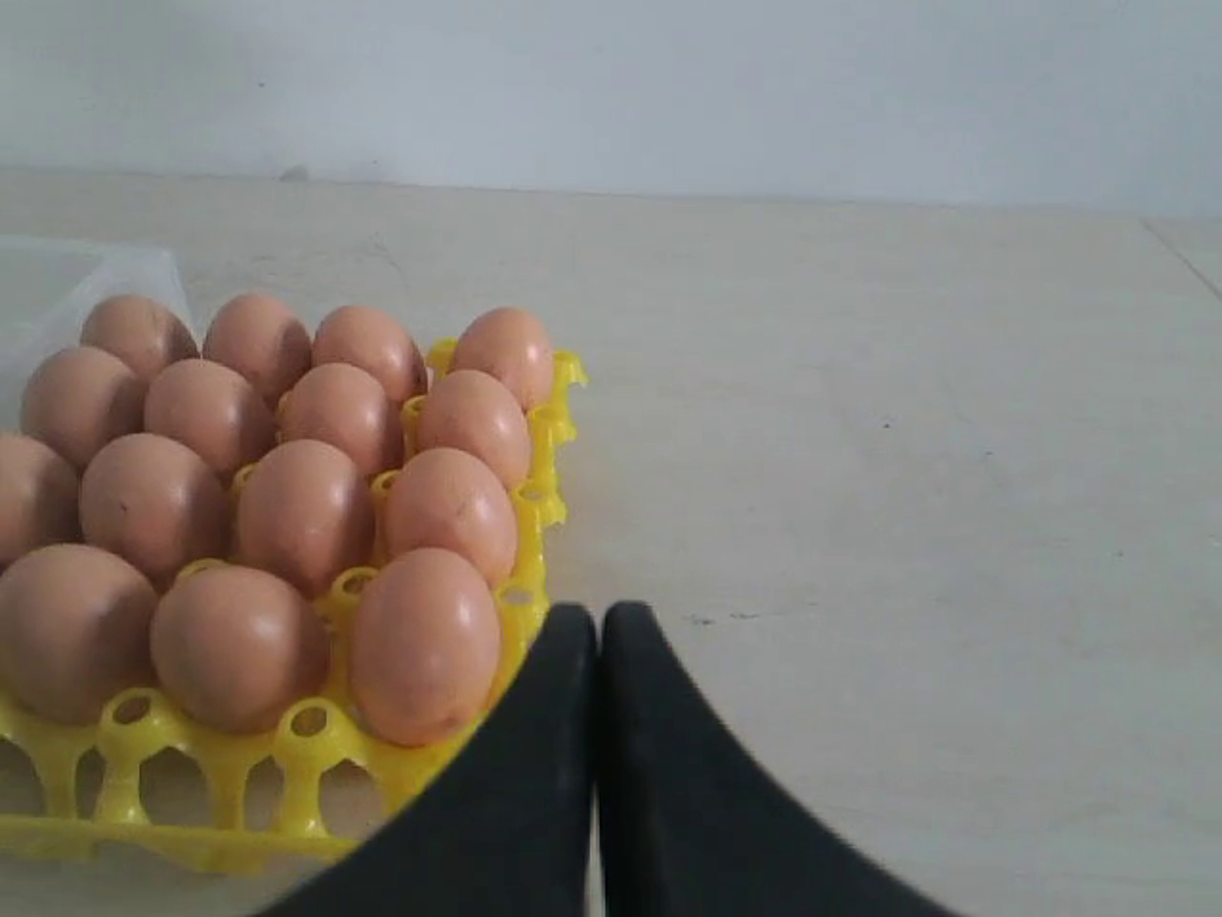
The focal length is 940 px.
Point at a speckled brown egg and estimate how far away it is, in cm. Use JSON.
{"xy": [155, 505], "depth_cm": 29.3}
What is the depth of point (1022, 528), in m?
0.392
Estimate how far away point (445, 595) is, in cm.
25.5
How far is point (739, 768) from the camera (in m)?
0.080
